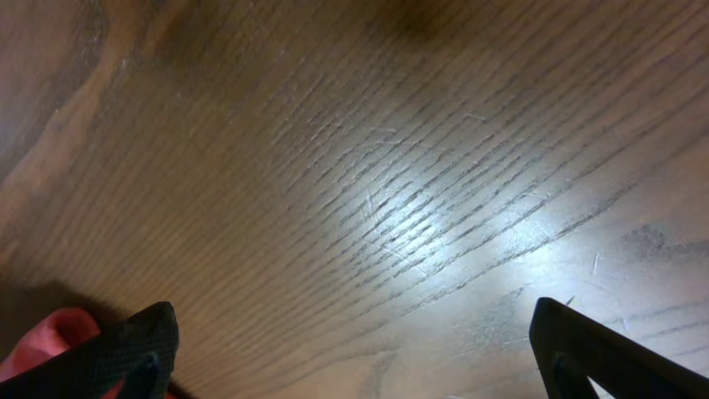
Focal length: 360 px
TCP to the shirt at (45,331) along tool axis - 80 mm
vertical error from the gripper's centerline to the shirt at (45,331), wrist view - down by 83 mm
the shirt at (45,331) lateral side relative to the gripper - left
